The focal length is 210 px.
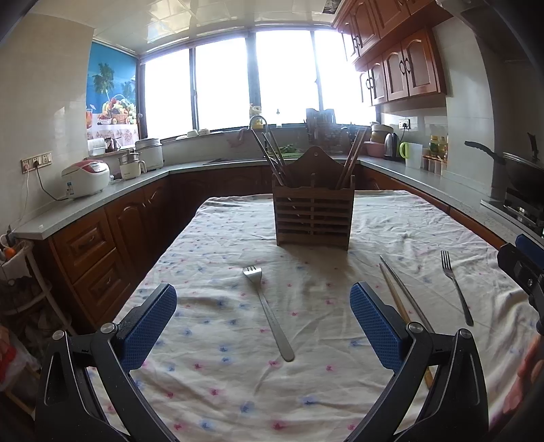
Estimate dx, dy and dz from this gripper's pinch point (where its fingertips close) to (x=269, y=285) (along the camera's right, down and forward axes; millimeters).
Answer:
(11, 55, 166)

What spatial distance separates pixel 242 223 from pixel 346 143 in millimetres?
1527

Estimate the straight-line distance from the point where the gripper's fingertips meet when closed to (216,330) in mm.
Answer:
140

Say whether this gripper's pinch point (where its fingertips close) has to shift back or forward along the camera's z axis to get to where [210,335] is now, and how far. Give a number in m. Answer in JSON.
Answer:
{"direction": "forward", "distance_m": 0.084}

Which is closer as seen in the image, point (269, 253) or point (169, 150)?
point (269, 253)

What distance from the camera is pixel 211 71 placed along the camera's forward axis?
5.861 feet

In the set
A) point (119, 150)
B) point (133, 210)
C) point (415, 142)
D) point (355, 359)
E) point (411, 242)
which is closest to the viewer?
point (355, 359)

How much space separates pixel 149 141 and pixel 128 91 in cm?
84.4

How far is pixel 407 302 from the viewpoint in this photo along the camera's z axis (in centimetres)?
22.4

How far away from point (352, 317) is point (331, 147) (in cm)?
171.4

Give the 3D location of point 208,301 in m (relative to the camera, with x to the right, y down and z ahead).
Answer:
(-0.073, 0.108, 0.270)

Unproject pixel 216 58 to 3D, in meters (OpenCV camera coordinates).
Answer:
(-0.496, -1.789, 1.720)

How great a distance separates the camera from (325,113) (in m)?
1.598

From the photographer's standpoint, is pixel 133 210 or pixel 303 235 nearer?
pixel 303 235

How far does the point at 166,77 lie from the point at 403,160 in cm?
255.0

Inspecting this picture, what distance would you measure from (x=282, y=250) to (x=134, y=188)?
1073 millimetres

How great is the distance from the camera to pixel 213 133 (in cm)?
186.3

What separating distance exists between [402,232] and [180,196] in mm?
1490

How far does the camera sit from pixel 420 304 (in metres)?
0.212

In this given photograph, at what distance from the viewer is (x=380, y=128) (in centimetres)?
145.4

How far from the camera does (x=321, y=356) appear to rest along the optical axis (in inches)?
7.04

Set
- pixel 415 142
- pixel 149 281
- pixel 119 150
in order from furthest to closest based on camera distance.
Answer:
pixel 119 150 → pixel 415 142 → pixel 149 281

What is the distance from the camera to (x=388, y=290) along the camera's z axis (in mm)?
253

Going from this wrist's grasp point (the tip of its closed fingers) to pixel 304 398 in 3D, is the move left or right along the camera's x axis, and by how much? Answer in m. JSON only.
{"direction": "right", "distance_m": 0.038}

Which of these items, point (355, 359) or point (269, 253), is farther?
point (269, 253)

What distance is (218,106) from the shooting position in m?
1.944

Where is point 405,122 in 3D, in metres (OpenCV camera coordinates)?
(1.241, -0.867, 1.340)
